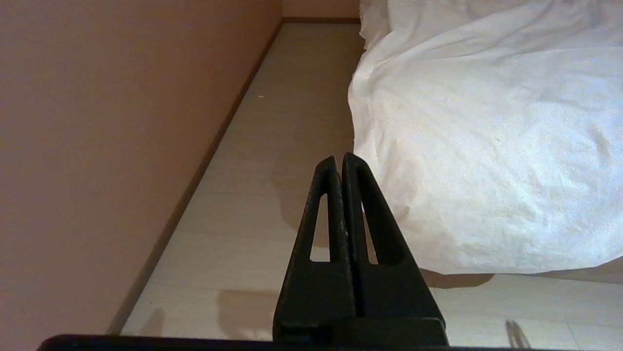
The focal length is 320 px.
Q: I'd like the distance from the camera to the spot at (x=469, y=116). Report lengths in cm. A rough figure will do.
A: 56 cm
Q: What is the depth value of the spot at (x=326, y=52) in cm? A rough figure will do.
A: 196 cm
Q: between the spot at (x=575, y=288) and the spot at (x=567, y=224) which is further from camera
A: the spot at (x=575, y=288)
